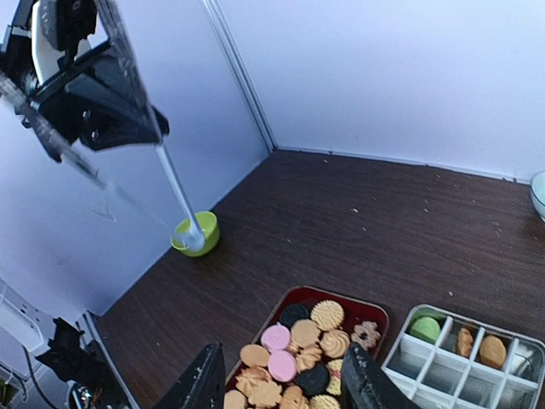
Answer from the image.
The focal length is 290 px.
If this photo were printed and then turned round through a full circle, which side would the metal tray near [436, 378] be on, right or left?
a) left b) right
b)
Pushing the red tray near [358, 311] from its left side in the image, would it travel toward the middle or the edge of the photo?
a) the middle b) the edge
b)
Poking the red tray near [358, 311] so it moves away from the image's vertical centre line: left or right side?
a) left b) right
a)
